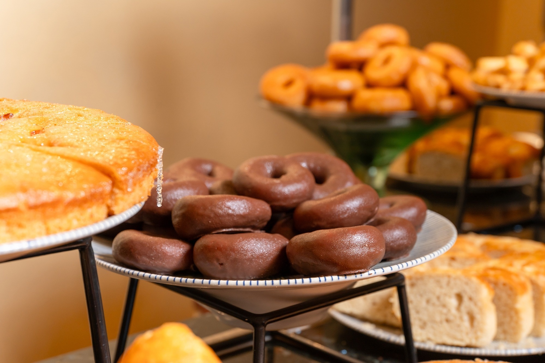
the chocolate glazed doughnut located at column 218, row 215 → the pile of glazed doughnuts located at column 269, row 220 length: 2.8 inches.
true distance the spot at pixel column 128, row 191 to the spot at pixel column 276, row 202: 6.3 inches.
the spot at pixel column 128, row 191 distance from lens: 23.2 inches.
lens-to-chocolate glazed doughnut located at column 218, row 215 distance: 26.7 inches.
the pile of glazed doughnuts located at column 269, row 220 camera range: 29.0 inches.
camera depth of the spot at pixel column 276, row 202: 28.0 inches.
